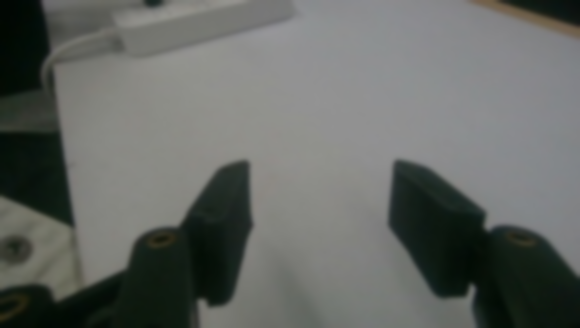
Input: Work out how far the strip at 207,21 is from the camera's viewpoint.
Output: ~12.7 in
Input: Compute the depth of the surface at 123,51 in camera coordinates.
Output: ~12.5 in
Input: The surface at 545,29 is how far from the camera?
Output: ~13.8 in
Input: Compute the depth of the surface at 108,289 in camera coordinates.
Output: ~2.5 in
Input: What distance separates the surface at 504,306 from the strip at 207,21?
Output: ~13.6 in
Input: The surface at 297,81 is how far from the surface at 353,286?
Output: ~7.5 in
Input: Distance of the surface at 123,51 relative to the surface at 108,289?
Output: ~12.8 in
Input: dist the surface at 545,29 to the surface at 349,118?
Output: ~12.0 in
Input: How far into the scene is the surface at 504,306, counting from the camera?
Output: ~2.4 in
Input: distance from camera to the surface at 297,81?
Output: ~10.8 in
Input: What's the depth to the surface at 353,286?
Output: ~5.7 in
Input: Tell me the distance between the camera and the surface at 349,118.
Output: ~9.3 in
